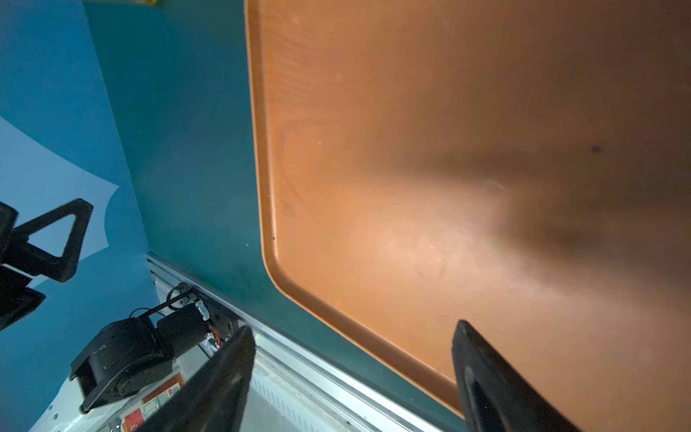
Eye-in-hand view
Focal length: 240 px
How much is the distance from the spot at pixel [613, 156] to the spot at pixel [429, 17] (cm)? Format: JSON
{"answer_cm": 10.1}
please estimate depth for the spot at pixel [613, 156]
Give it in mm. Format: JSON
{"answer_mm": 99}
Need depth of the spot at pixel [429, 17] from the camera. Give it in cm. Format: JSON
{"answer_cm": 12.6}
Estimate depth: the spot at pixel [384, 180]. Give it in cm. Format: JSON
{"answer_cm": 16.2}
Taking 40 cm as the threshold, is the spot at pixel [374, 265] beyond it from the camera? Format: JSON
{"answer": false}
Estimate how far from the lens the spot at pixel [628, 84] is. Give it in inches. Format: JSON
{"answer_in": 3.6}
